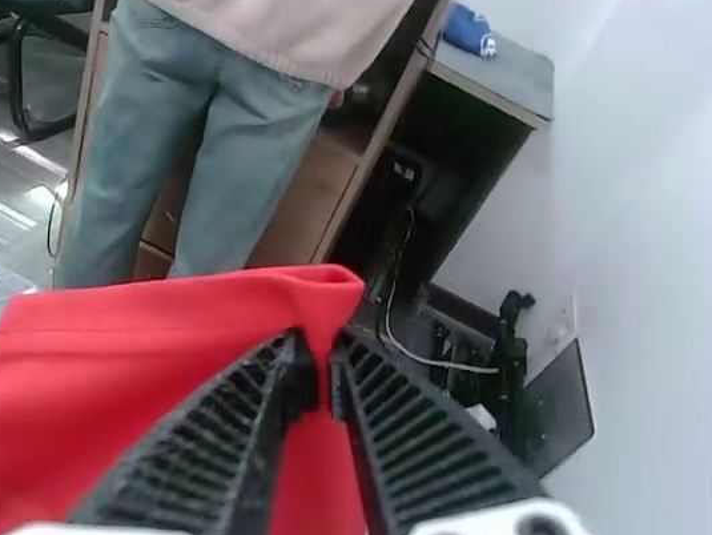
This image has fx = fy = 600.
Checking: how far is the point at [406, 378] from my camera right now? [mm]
111 millimeters
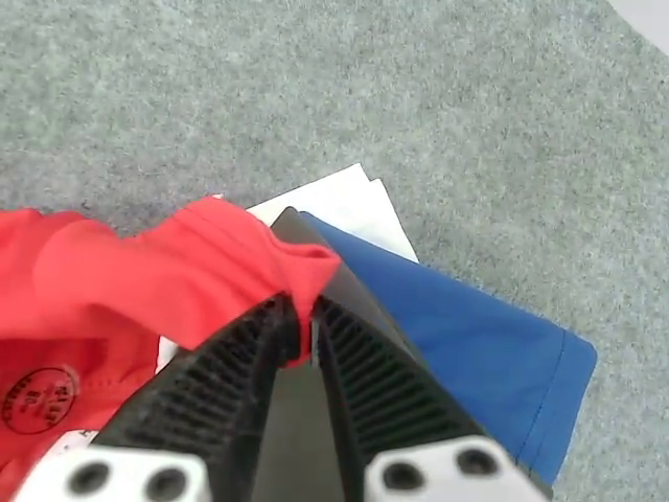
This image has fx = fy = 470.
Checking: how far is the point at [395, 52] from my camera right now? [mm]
242 millimeters
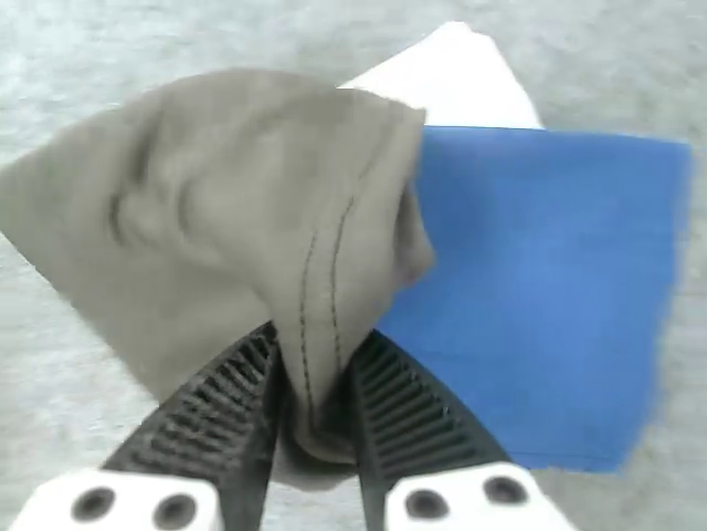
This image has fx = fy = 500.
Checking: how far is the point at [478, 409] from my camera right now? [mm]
235 millimeters
